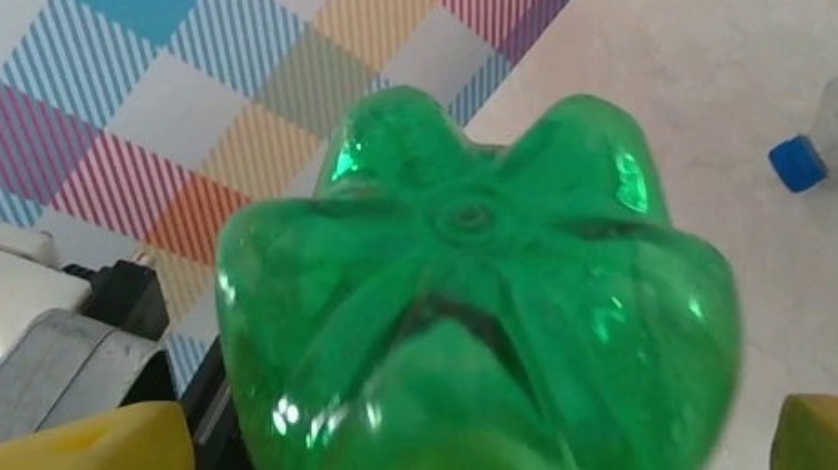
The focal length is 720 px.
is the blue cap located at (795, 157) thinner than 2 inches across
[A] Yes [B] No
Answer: [A]
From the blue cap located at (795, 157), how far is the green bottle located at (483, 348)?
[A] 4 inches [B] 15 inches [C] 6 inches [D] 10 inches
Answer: [B]
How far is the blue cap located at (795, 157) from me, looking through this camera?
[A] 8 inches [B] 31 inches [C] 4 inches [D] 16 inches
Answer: [D]
